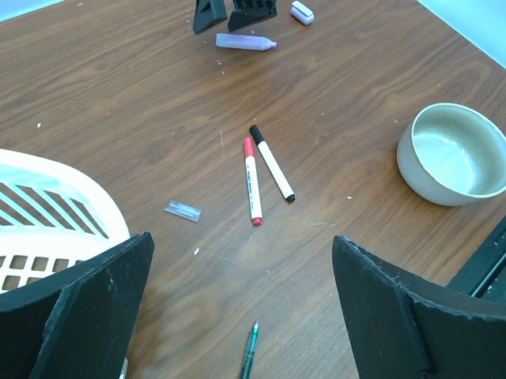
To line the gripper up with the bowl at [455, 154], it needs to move 306 millimetres right.
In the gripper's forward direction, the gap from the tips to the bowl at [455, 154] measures 265 millimetres.
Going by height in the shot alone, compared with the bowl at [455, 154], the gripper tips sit lower.
